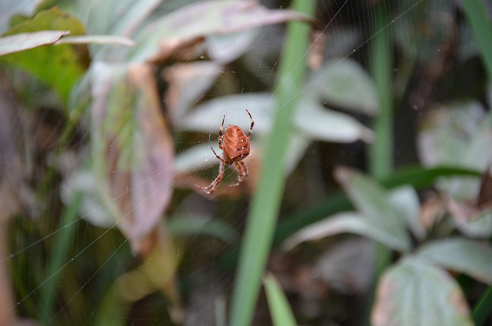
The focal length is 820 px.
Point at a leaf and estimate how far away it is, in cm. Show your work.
Location: (131, 148)
Opposite edges: (120, 65), (140, 248)
Size in pixels = √((140 - 120)² + (248 - 65)²) = 184 px
Physical size ≈ 8.5 cm
Depth = focal length · physical size / size in pixels = 820 · 8.5 / 184 = 37.9 cm
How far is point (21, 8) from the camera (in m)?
0.34
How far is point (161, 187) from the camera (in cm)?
37.7
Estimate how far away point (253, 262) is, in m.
0.41
